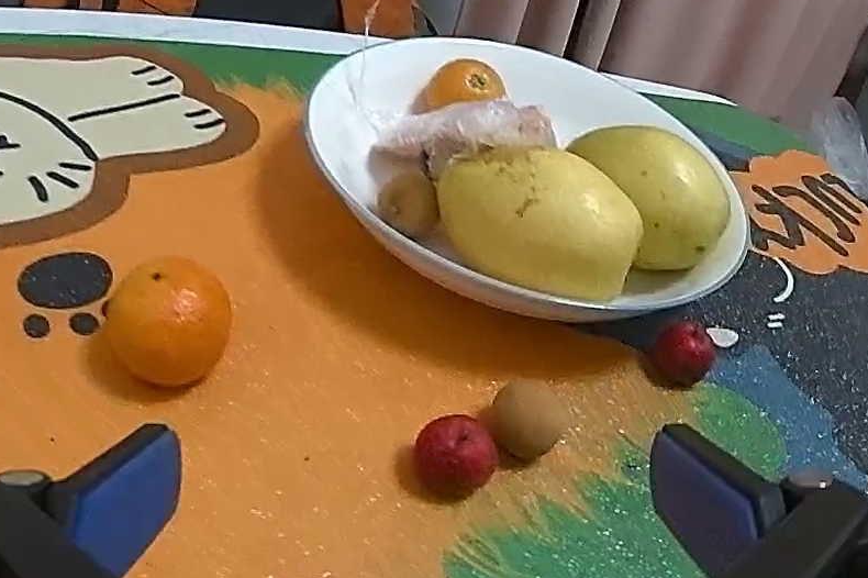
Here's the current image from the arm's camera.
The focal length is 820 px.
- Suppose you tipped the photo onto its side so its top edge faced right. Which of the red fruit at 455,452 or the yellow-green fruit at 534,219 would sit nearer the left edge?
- The red fruit
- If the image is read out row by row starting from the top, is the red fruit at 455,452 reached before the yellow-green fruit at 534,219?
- No
